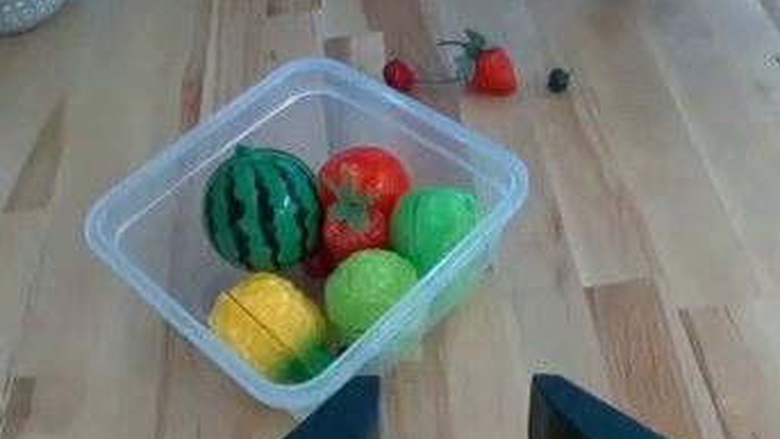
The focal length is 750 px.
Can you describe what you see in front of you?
I see a clear plastic container of toy fruits and vegetables on a wooden surface, with a few small toy fruits lying outside it and my gripper's dark fingers at the bottom edge.
Compute the distance along the gripper's forward axis from the finger tips to the striped melon near (262, 208). Report lengths in cm. Round it.
26 centimetres
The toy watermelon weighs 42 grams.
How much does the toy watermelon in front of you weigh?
The toy watermelon weighs 42 grams.
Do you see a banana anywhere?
No, I don't see a banana.
is it lined up with the striped melon near (262, 208) within 4 centimetres or not
Return a boolean.
false
In the end effector's frame, what is the left/right and up/down move toward the strawberry near (494, 76)? Report lengths in cm. Round it.
5 centimetres to the right, then 1 centimetre up
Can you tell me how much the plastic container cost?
I can't tell the container's price from what I see.
